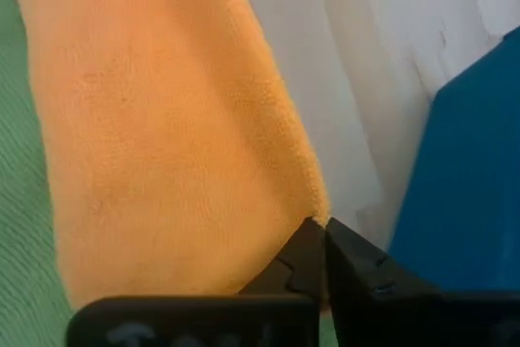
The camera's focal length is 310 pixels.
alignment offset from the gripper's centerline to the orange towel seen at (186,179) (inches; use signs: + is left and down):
2.1, -0.3
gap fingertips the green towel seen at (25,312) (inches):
4.2
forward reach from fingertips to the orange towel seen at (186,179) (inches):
1.1
